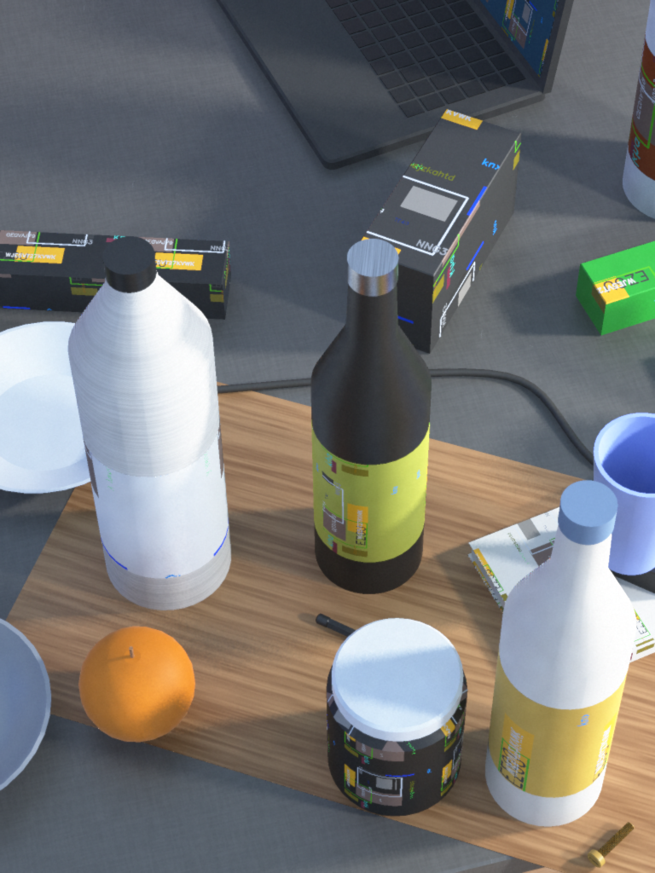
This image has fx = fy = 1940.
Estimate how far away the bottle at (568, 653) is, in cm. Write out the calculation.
Real size ≈ 7.4 cm
Opposite edges: (499, 641), (628, 664)
Size in the image = √((628 − 499)² + (664 − 641)²) = 131 px
Depth = focal length × real size / size in the image = 1940 × 7.4 / 131 = 109.6 cm
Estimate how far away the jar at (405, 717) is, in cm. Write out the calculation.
Real size ≈ 8.4 cm
Opposite edges: (327, 717), (465, 717)
Size in the image = 465 − 327 = 138 px
Depth = focal length × real size / size in the image = 1940 × 8.4 / 138 = 118.1 cm
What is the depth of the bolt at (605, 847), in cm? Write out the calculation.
Real size ≈ 3.7 cm
Opposite edges: (591, 862), (631, 823)
Size in the image = √((631 − 591)² + (862 − 823)²) = 56 px
Depth = focal length × real size / size in the image = 1940 × 3.7 / 56 = 128.2 cm
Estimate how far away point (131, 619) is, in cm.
133.4
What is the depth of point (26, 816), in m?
1.25
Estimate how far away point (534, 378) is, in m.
1.46
